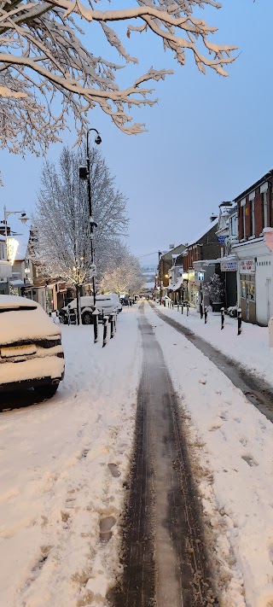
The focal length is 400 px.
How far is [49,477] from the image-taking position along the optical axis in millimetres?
3758

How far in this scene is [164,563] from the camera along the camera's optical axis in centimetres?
264

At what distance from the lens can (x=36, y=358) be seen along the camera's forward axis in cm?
589

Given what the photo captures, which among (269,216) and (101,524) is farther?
(269,216)

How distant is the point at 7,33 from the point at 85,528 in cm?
813

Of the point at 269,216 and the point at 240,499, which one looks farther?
the point at 269,216

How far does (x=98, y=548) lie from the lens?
275 cm

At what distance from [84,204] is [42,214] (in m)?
3.06

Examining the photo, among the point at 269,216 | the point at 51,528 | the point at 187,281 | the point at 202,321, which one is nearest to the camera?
the point at 51,528

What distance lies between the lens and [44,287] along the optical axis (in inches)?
1930

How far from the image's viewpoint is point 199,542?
9.32 feet

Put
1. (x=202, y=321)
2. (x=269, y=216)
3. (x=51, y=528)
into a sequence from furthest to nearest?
(x=202, y=321) → (x=269, y=216) → (x=51, y=528)

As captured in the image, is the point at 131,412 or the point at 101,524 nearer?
the point at 101,524

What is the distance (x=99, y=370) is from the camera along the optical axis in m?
9.09

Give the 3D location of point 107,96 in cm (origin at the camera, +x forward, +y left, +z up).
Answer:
(495, 35, 254)

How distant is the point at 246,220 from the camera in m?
22.2

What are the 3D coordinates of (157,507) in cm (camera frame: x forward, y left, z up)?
(335, -17, -170)

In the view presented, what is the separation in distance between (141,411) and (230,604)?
150 inches

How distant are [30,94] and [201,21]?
13.9 ft

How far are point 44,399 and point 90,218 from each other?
12.4 m

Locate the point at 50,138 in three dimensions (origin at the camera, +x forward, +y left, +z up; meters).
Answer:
(8.20, 1.75, 3.36)

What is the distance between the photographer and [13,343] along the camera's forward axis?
5719 mm

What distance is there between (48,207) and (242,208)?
12258mm
